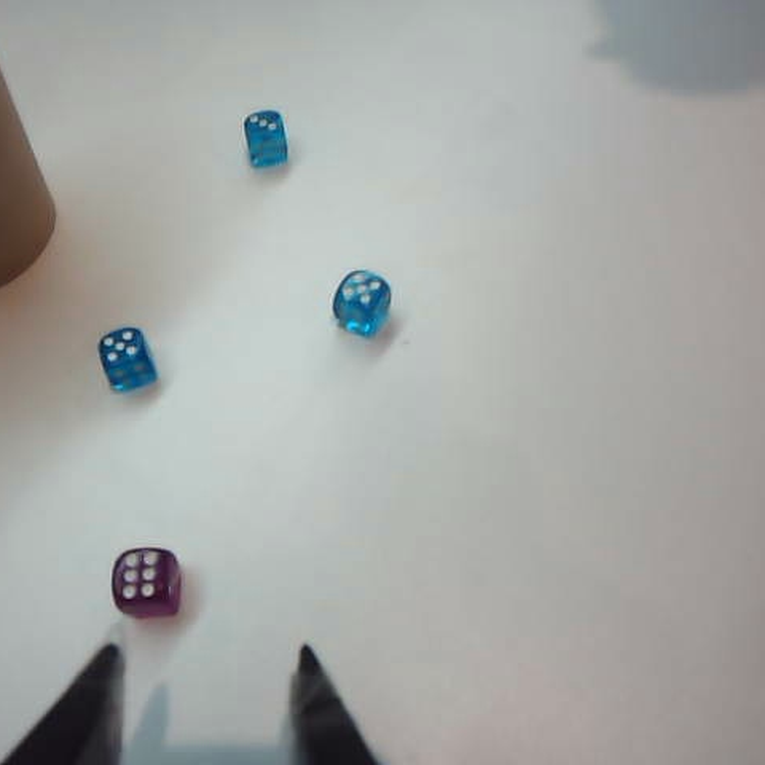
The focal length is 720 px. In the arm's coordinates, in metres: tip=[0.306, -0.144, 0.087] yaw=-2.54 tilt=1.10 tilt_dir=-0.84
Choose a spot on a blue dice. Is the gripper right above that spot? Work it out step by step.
Blue dice: pixel (364, 294)
Where the gripper would land: (295, 737)
Gap right in the image: about 0.020 m
Gap up in the image: about 0.098 m
Image right, in the arm's axes = (cos(yaw), sin(yaw)) = (cos(-2.54), sin(-2.54)) = (-0.824, -0.566)
Image up, in the arm's axes = (-sin(yaw), cos(yaw)) = (0.566, -0.824)
Move = gap right * image right + gap up * image up = 0.020 * (-0.824, -0.566) + 0.098 * (0.566, -0.824) = (0.039, -0.092) m
Goal = tip + move = (0.306, -0.144) + (0.039, -0.092) = (0.345, -0.236) m
Distance to move = sqrt(0.039^2 + (-0.092)^2) = 0.100 m
Lined up (within 0.02 m)? 0.100 >= 0.02, so no
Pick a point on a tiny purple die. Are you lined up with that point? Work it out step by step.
Tiny purple die: pixel (147, 574)
Where the gripper would land: (295, 737)
Gap right in the image: about -0.028 m
Gap up in the image: about 0.029 m
Image right, in the arm's axes = (cos(yaw), sin(yaw)) = (cos(-2.54), sin(-2.54)) = (-0.824, -0.566)
Image up, in the arm's axes = (-sin(yaw), cos(yaw)) = (0.566, -0.824)
Move = gap right * image right + gap up * image up = -0.028 * (-0.824, -0.566) + 0.029 * (0.566, -0.824) = (0.039, -0.008) m
Goal = tip + move = (0.306, -0.144) + (0.039, -0.008) = (0.345, -0.152) m
Distance to move = sqrt(0.039^2 + (-0.008)^2) = 0.040 m
Lined up (within 0.02 m)? 0.040 >= 0.02, so no
